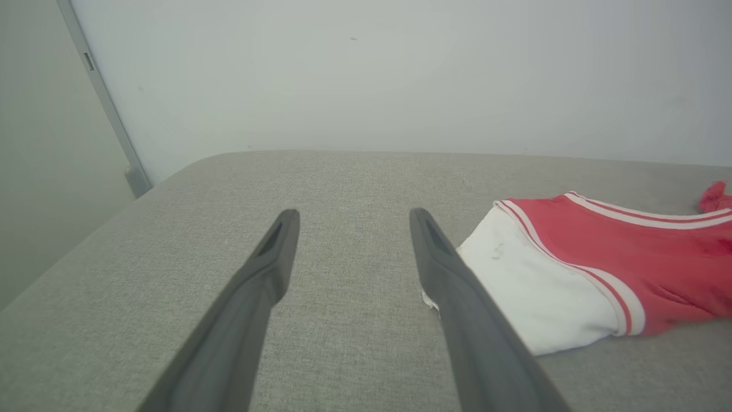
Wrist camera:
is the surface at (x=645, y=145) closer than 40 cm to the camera no
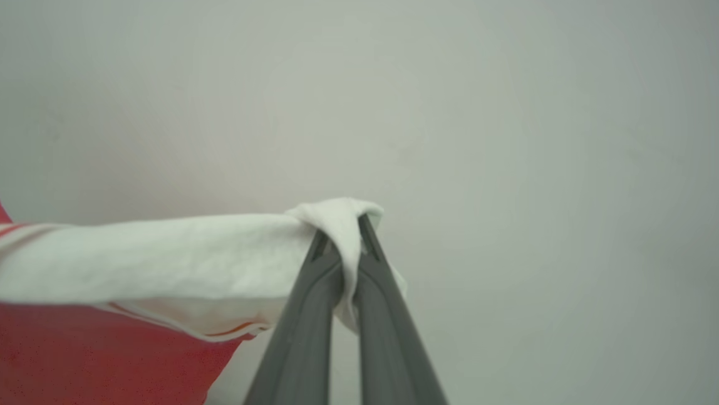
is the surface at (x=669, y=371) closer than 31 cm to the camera no
